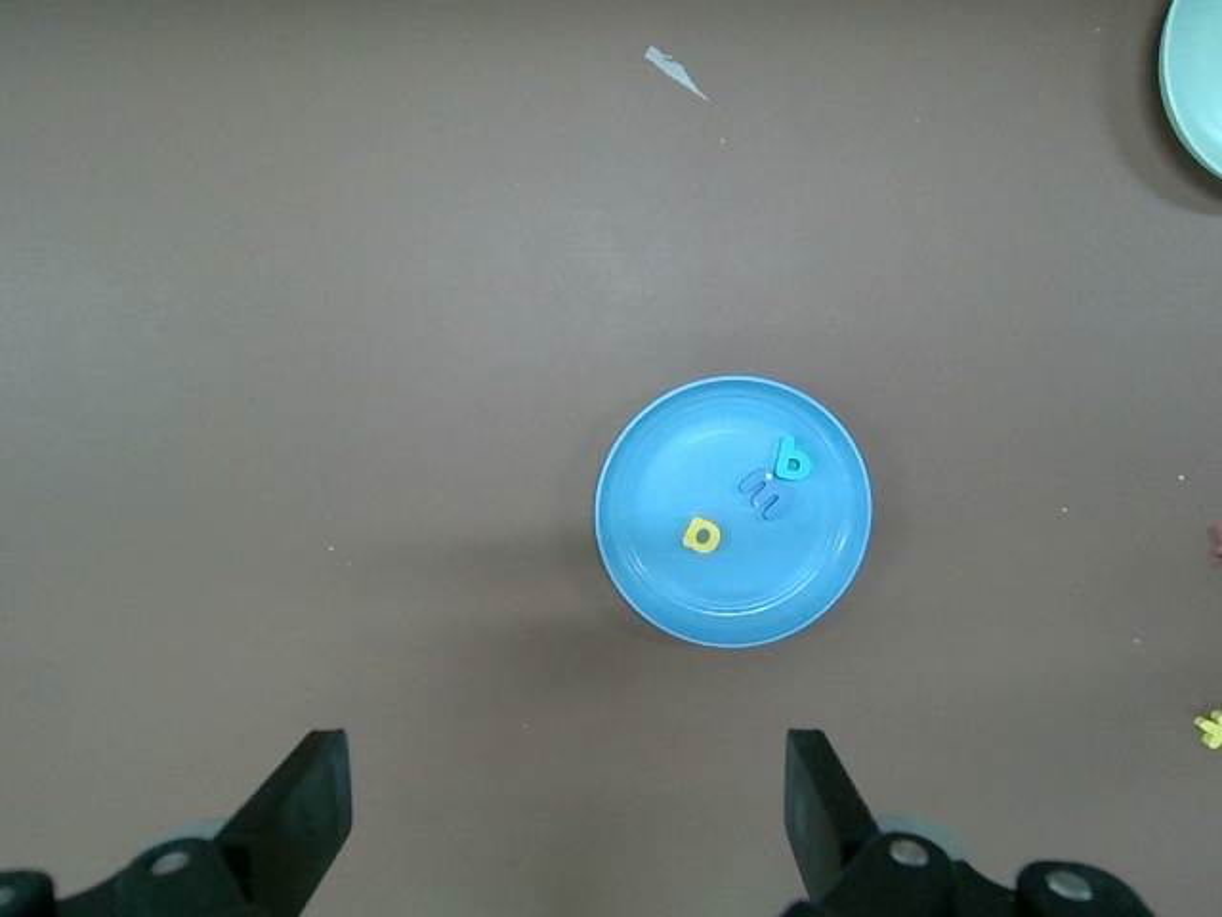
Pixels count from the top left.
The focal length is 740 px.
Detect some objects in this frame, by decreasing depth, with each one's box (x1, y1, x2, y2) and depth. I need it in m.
- yellow letter: [682, 516, 722, 554]; 0.544 m
- blue plate: [596, 376, 873, 648]; 0.544 m
- blue letter: [739, 468, 792, 522]; 0.541 m
- teal letter b: [775, 436, 811, 481]; 0.537 m
- white paper scrap: [645, 46, 708, 101]; 0.518 m

